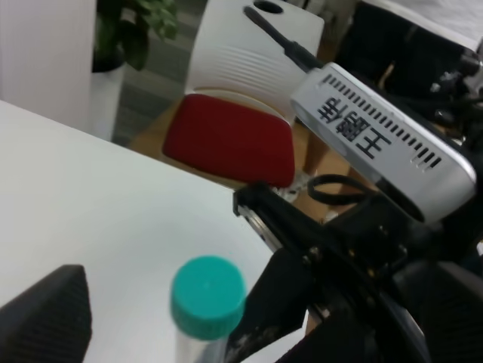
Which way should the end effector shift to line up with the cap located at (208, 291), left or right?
left

